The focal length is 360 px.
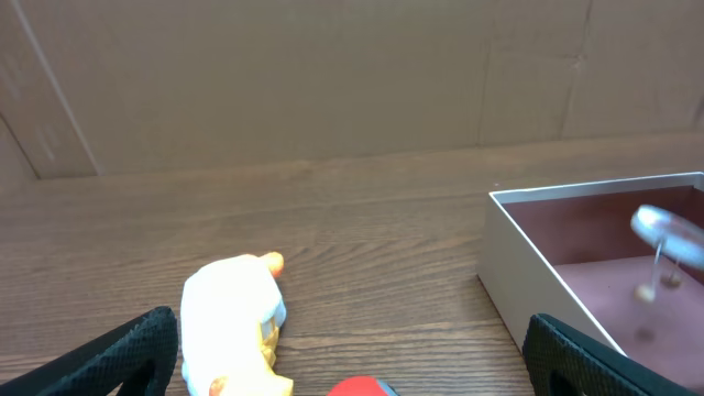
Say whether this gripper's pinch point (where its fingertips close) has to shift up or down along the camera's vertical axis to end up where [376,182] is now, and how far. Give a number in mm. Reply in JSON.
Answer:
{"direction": "up", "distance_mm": 59}

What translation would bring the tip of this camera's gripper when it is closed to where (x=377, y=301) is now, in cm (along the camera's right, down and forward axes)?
(2.3, 6.0, 23.2)

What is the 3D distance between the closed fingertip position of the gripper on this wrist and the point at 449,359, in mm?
211

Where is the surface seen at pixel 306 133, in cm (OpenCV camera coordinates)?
(-7.9, -10.9, 59.3)

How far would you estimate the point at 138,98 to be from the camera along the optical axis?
21.64 inches

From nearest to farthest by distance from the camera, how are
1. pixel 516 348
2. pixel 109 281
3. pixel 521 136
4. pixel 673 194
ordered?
pixel 516 348 < pixel 673 194 < pixel 109 281 < pixel 521 136

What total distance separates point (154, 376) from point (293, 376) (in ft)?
0.673

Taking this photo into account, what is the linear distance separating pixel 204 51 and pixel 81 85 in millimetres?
198

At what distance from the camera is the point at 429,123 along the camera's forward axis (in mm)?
595

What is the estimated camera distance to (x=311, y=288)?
347 millimetres

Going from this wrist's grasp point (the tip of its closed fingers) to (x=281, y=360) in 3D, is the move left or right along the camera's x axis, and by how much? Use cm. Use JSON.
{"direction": "left", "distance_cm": 5.7}

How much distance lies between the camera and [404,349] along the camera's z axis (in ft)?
0.927

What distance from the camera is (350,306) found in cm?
32.5

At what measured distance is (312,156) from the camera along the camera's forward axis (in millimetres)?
614

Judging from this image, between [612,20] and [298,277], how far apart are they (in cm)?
58.5

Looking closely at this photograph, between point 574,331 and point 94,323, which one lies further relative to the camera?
point 94,323

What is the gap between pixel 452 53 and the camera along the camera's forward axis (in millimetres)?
541

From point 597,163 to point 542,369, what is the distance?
56.1 cm

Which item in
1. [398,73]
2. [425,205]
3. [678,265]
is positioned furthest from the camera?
[398,73]

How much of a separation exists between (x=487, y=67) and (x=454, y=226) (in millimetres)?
285

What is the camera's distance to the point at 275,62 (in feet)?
1.751

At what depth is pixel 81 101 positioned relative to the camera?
0.548m

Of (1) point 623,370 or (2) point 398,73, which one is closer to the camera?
(1) point 623,370

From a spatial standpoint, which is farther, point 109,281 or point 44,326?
point 109,281

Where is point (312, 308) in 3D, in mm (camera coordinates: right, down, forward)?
(-38, 100, 326)

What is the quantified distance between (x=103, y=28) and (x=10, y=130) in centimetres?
24.7

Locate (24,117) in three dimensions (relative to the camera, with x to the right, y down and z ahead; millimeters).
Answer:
(-518, -129, 556)
